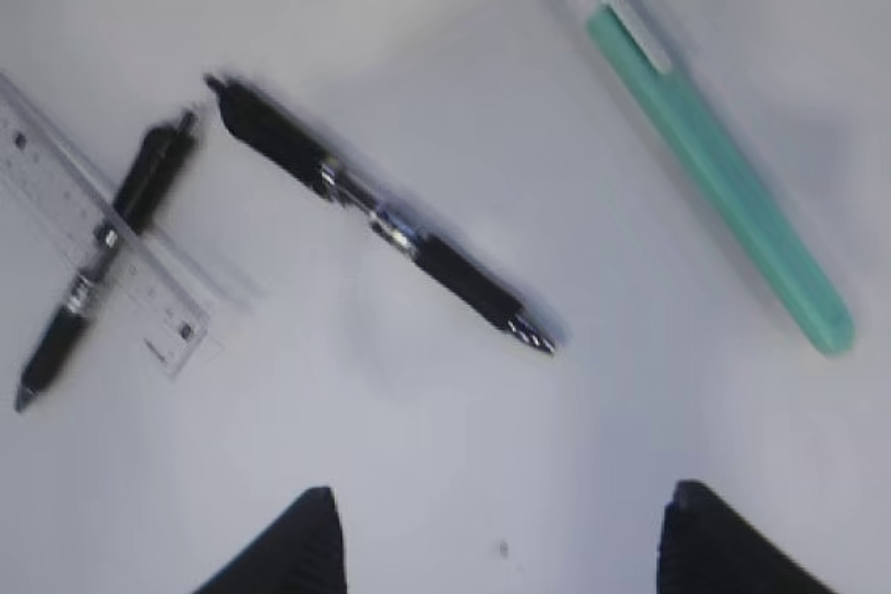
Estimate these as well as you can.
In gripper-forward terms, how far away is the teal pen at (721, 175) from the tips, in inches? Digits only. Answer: 4.6
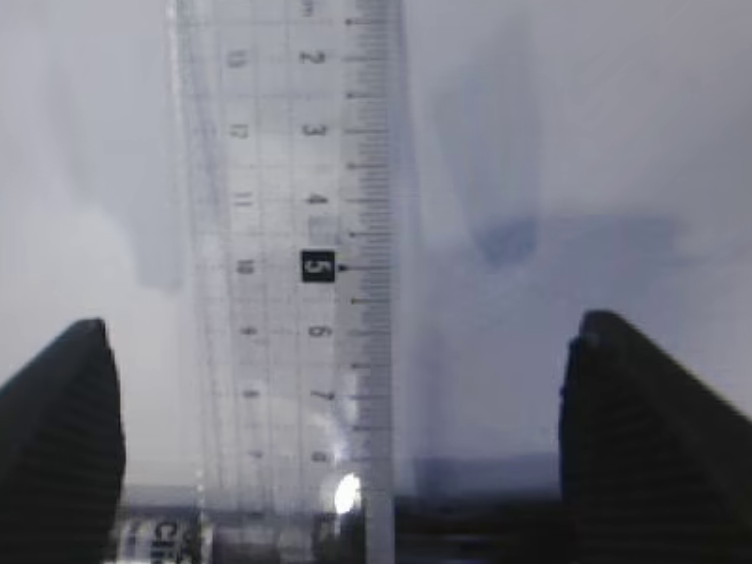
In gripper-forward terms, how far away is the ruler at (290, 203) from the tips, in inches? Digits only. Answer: 0.7
